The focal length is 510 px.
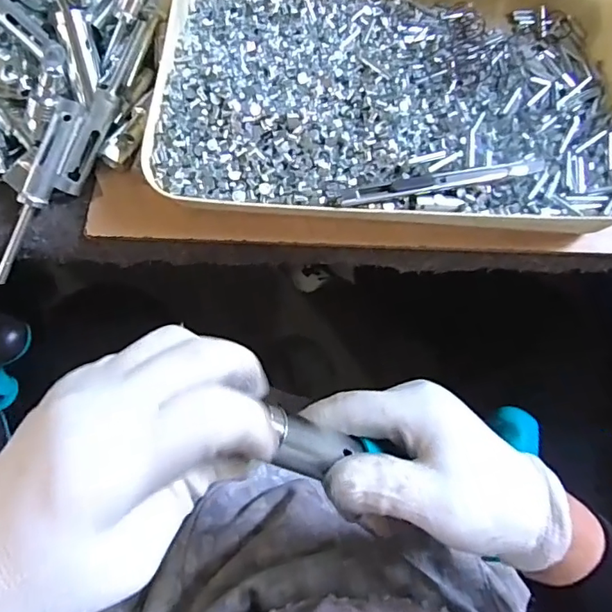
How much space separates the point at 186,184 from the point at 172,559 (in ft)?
0.96

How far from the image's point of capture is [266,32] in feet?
1.13

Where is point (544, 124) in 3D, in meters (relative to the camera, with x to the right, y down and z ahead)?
(0.167, -0.130, 0.340)

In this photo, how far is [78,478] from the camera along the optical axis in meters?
0.18

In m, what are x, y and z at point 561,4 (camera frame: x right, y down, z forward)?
(0.209, -0.248, 0.377)

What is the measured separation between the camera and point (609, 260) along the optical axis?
14.48 inches

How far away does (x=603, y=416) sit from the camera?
652mm

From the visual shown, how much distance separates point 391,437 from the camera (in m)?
0.28

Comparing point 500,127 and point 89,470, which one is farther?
point 500,127

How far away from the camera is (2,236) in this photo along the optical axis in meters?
0.34

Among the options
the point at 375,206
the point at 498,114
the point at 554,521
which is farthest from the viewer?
the point at 498,114

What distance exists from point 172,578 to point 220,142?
12.89 inches

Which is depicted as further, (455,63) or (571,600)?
(455,63)

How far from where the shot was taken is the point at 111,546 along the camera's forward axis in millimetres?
198

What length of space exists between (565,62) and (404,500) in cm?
33.0

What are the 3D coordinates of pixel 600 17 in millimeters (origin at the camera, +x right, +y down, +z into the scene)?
(226, -223, 357)

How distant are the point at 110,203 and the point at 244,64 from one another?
13.7 centimetres

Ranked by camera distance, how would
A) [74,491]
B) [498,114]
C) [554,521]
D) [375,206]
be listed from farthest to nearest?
[498,114] > [375,206] > [554,521] > [74,491]

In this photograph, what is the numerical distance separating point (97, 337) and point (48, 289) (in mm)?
165

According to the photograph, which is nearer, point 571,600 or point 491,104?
point 571,600

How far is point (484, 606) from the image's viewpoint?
43.8 centimetres

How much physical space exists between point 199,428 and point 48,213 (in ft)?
0.78

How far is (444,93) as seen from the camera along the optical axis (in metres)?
0.34
